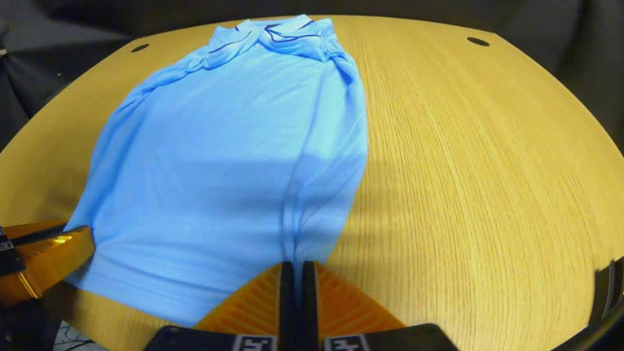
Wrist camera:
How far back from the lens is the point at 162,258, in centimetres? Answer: 15.7 centimetres.
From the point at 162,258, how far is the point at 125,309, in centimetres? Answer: 5.7 centimetres.
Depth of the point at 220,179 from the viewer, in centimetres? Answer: 20.2 centimetres.
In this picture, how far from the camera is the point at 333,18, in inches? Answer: 20.7 inches.
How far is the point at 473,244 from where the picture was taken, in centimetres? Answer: 15.4 centimetres.
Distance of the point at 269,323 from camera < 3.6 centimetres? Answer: No.
